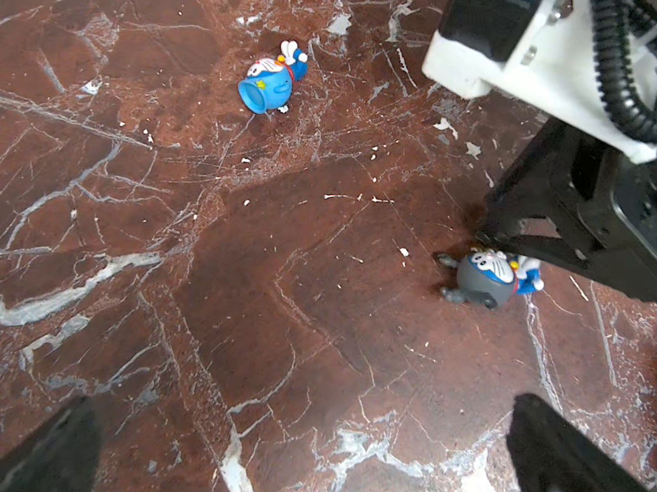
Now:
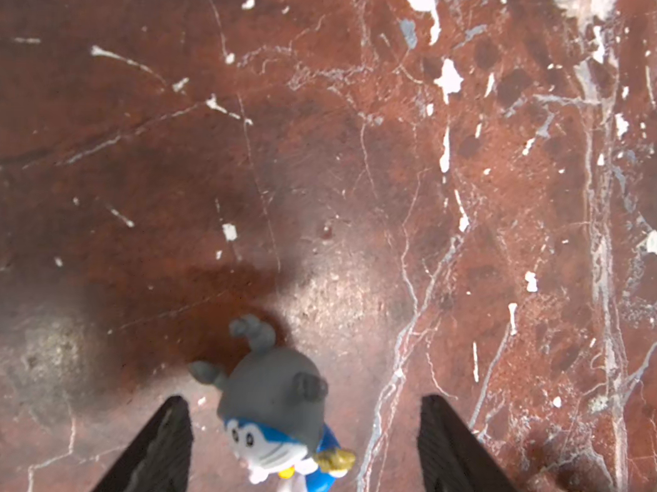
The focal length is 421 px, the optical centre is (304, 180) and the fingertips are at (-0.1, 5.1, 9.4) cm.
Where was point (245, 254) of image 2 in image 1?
[415, 260]
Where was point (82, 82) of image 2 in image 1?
[325, 210]
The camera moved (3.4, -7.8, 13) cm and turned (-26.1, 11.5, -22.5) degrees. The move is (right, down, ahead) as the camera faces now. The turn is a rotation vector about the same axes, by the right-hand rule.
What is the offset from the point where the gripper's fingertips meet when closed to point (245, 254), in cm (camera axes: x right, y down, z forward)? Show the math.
Same point in image 1: (415, 260)
Lens distortion: small
With the camera's turn undone = (415, 260) rotated by (26.1, -11.5, 22.5) degrees = (328, 89)
Disparity in y = 89 − 254 = -165 px
Pixels from centre = 89 − 180 = -91 px
Depth = (focal length × move down − pixels from centre × move ahead) ÷ disparity = (421 × (-7.8) − (-91) × 13) ÷ (-165) = (-3283.8 − (-1183)) ÷ (-165) = -2100.8 ÷ (-165) = 12.7 cm
Right of the camera = (x − centre x) × depth ÷ focal length = (245 − 304) × 12.7 ÷ 421 = -1.8 cm
Down from the camera = (y − centre y) × depth ÷ focal length = (254 − 180) × 12.7 ÷ 421 = 2.2 cm
From the fingertips = (right, down, depth) − fingertips = (-1.8, 2.2, 12.7) − (-0.1, 5.1, 9.4) = (-1.7, -2.9, 3.3) cm
Would closing now pinch that exact spot? no
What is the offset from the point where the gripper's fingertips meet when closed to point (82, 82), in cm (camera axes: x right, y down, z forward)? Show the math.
Same point in image 1: (325, 210)
Lens distortion: small
With the camera's turn undone = (325, 210) rotated by (26.1, -11.5, 22.5) degrees = (265, 2)
Disparity in x = 265 − 82 = 183 px
Pixels from centre = 265 − 304 = -39 px
Depth = (focal length × move right − pixels from centre × move ahead) ÷ disparity = (421 × 3.4 − (-39) × 13) ÷ 183 = (1431.4 − (-507)) ÷ 183 = 1938.4 ÷ 183 = 10.6 cm
Right of the camera ≈ -5.6 cm
Down from the camera ≈ -2.3 cm
From the fingertips = (right, down, depth) − fingertips = (-5.6, -2.3, 10.6) − (-0.1, 5.1, 9.4) = (-5.5, -7.4, 1.2) cm
Would closing now pinch that exact spot? no
